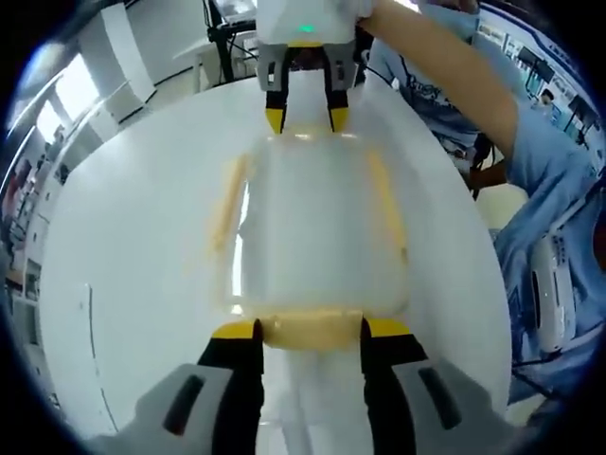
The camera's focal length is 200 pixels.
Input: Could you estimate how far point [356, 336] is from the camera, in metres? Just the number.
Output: 0.103
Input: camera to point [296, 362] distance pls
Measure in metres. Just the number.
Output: 0.133
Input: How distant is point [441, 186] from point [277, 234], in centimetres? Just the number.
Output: 20.1
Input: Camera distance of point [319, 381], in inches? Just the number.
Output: 4.9
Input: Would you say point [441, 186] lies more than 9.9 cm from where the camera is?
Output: Yep.
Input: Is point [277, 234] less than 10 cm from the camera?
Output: Nope.
